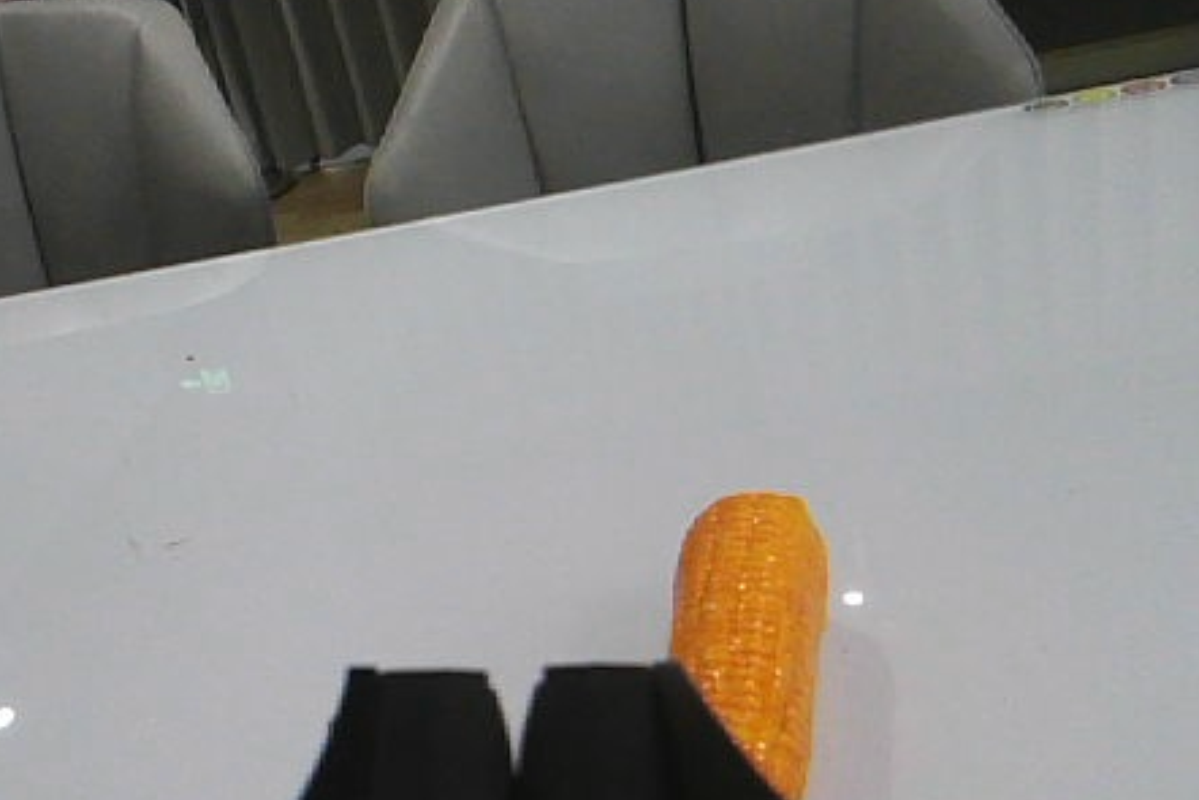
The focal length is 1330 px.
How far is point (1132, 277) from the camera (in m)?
0.59
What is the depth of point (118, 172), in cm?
120.3
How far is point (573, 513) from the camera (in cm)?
51.3
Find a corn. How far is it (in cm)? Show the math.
Position in the image: (755, 565)
Opposite edges: (673, 635), (816, 650)
Size in the image = sqrt((816 - 673)**2 + (650 - 635)**2) = 144 px
Physical size ~ 3.9 cm
Distance from the camera = focal length * physical size / size in the image = 1330 * 3.9 / 144 = 36.0 cm
